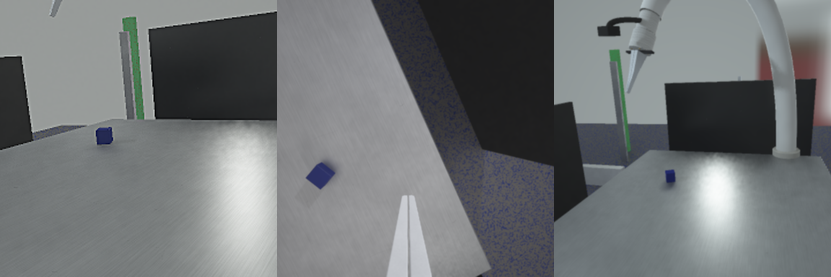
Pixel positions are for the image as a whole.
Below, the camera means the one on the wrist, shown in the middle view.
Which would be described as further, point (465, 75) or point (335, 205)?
point (465, 75)

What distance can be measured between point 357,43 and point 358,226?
28.9cm

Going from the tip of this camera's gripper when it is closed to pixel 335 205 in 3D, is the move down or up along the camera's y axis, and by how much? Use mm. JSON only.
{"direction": "down", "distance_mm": 70}

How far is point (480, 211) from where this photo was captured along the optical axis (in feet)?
4.254

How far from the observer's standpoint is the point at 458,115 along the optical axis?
4.142ft

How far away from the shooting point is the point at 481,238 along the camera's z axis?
51.32 inches

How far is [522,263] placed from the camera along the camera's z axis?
4.372 feet

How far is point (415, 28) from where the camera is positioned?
122.2cm

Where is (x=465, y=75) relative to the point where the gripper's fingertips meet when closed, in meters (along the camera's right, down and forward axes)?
(0.220, -0.308, 0.910)

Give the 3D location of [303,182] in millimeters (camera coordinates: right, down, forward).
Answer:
(-175, 69, 378)

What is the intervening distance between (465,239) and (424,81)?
3.109 feet

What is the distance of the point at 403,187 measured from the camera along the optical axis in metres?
0.394

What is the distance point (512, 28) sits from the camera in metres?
0.624

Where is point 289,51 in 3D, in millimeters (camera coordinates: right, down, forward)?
(-192, -132, 368)

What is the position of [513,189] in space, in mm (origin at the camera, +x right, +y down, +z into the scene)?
(523, 272, 1309)

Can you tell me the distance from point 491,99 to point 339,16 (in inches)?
26.74

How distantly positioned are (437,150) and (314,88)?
0.216 meters

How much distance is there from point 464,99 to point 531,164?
0.516 metres

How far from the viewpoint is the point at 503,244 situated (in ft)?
4.323

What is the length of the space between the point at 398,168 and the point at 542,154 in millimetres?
545

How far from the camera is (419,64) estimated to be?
1.231 m
